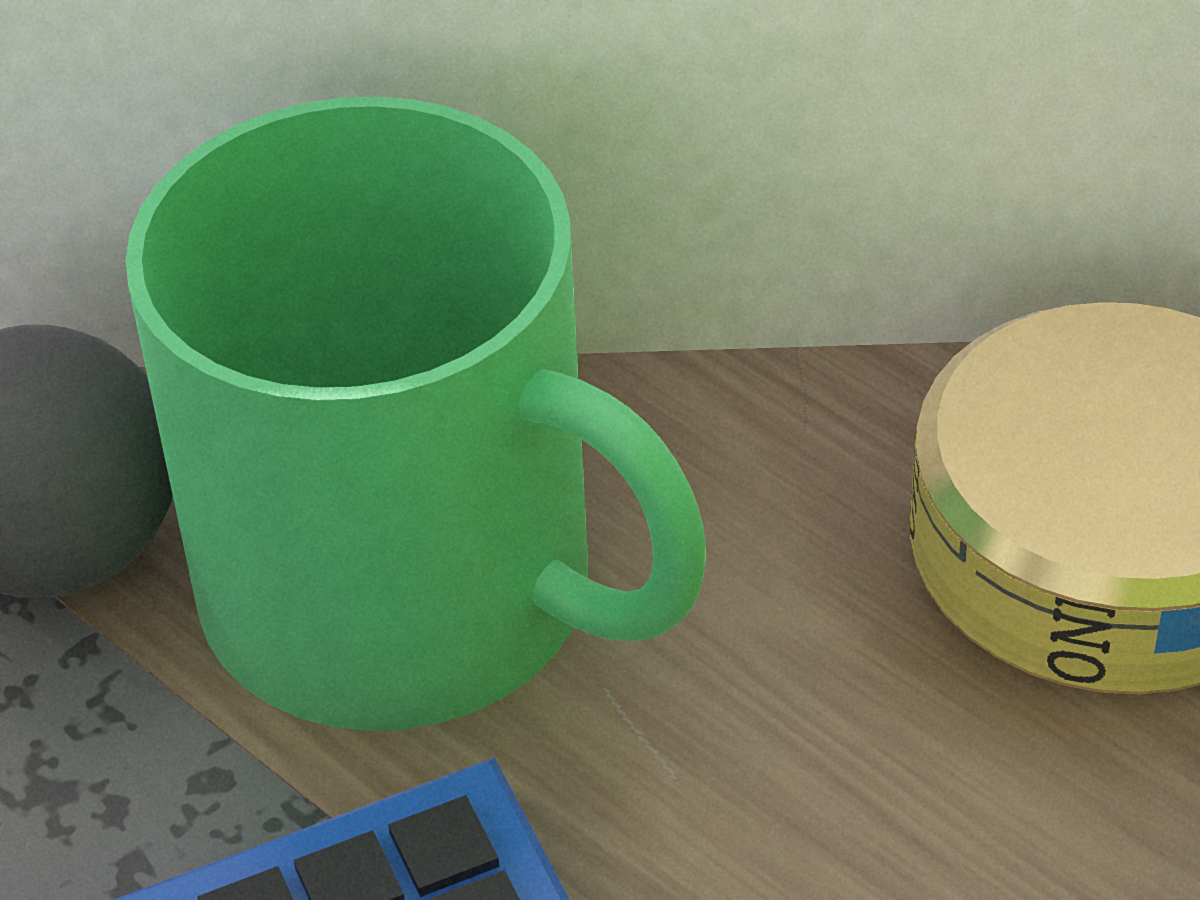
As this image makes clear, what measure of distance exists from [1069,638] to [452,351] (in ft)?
0.472

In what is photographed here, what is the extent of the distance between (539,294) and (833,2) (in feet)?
0.329

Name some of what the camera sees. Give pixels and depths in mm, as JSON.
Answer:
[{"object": "mug", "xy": [404, 484], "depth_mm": 514}]

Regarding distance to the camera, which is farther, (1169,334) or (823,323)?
(823,323)

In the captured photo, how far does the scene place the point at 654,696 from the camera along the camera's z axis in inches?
22.42

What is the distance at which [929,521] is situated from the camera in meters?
0.567

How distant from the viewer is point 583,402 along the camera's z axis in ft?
1.672

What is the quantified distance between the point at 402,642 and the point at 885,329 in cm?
15.0

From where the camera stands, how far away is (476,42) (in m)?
0.572

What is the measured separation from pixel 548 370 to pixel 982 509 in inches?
3.80

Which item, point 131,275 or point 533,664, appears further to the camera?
point 533,664

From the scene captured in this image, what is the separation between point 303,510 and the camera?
1.701 ft

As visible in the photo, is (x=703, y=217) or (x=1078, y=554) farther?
(x=703, y=217)

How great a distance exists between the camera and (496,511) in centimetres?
53.1

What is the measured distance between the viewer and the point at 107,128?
23.12 inches

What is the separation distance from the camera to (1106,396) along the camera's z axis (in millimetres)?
575

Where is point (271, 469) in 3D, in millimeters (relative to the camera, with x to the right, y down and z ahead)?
(-60, 4, 512)

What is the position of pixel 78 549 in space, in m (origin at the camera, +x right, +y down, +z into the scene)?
(-0.105, 0.020, 0.562)
